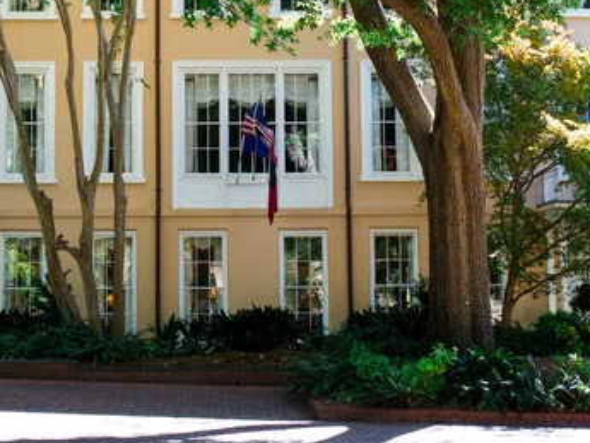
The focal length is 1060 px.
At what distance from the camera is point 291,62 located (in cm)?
2203

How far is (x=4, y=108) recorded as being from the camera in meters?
21.5

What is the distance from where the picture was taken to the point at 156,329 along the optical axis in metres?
20.2

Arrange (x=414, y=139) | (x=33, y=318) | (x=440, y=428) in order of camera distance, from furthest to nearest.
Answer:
(x=33, y=318), (x=414, y=139), (x=440, y=428)

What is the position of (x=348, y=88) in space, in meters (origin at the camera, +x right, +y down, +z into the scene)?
(1.08, -2.75, 21.94)

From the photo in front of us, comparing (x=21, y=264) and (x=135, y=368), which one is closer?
(x=135, y=368)

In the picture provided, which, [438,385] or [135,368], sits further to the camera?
[135,368]

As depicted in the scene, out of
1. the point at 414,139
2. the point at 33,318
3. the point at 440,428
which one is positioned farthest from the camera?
the point at 33,318

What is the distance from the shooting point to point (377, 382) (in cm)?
1352

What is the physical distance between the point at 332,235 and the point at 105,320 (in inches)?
193

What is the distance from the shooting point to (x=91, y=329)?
1738cm

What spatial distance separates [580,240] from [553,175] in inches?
156

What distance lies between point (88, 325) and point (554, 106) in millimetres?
8424

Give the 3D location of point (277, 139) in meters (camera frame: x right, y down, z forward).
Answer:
(-0.36, -1.69, 21.83)

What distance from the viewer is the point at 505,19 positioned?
44.4 feet

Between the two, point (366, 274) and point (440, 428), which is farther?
point (366, 274)

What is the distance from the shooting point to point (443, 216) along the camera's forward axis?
15243 mm

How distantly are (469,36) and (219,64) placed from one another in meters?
8.84

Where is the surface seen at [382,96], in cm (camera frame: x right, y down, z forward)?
(181, -261, 2231)

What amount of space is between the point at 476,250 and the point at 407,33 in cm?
370

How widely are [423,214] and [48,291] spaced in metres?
7.73

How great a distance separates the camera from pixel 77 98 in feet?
70.1

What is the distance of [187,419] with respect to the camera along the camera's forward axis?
12.7m
